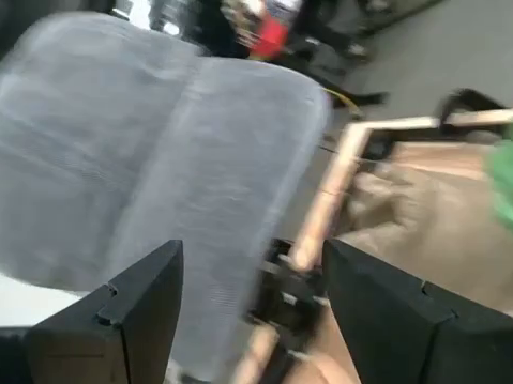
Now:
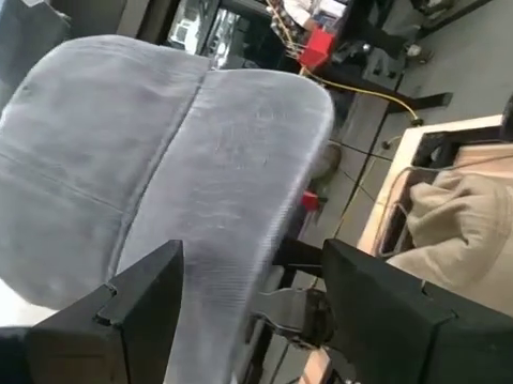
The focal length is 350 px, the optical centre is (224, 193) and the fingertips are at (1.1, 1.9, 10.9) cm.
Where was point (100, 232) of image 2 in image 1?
[101, 204]
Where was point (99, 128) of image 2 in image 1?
[102, 105]
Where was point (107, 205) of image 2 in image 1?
[110, 179]
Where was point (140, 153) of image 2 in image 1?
[142, 131]
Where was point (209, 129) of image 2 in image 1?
[210, 113]
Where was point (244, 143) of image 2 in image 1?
[246, 129]
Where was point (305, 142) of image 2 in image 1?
[304, 130]
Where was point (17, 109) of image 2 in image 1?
[17, 81]
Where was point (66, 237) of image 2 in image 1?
[67, 209]
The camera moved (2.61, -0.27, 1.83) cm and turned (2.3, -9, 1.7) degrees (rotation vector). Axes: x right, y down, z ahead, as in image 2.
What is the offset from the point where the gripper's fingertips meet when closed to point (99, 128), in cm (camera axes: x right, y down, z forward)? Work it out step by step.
Match in image 1: (102, 105)
Lens distortion: small
Without the rotation = (102, 105) rotated by (-2.3, 9, -1.7) degrees = (160, 126)
Parallax in x = 160 - 99 = 61 px
Pixels from centre = 160 - 224 = -64 px
Depth = (focal length · move right - pixels from centre · move ahead) / parallax = (350 · 2.61 - (-64) · 1.83) / 61 = (913.5 - (-117.12)) / 61 = 1030.62 / 61 = 16.9 cm
Right of the camera = (x - centre x) · depth / focal length = (99 - 224) · 16.9 / 350 = -6.0 cm
Down from the camera = (y - centre y) · depth / focal length = (128 - 193) · 16.9 / 350 = -3.1 cm
From the fingertips = (right, down, depth) - fingertips = (-6.0, -3.1, 16.9) - (1.1, 1.9, 10.9) = (-7.1, -5.0, 6.0) cm
Between the fingers? no
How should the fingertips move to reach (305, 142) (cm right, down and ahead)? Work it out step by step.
Match in image 1: (304, 130)
Lens distortion: small
Without the rotation = (304, 130) rotated by (-2.3, 9, -1.7) degrees = (362, 138)
Parallax in x = 362 - 305 = 57 px
Pixels from centre = 362 - 224 = 138 px
Depth = (focal length · move right - pixels from centre · move ahead) / parallax = (350 · 2.61 - 138 · 1.83) / 57 = (913.5 - 252.54) / 57 = 660.96 / 57 = 11.6 cm
Right of the camera = (x - centre x) · depth / focal length = (305 - 224) · 11.6 / 350 = 2.7 cm
Down from the camera = (y - centre y) · depth / focal length = (142 - 193) · 11.6 / 350 = -1.7 cm
From the fingertips = (right, down, depth) - fingertips = (2.7, -1.7, 11.6) - (1.1, 1.9, 10.9) = (1.6, -3.6, 0.7) cm
Between the fingers? no
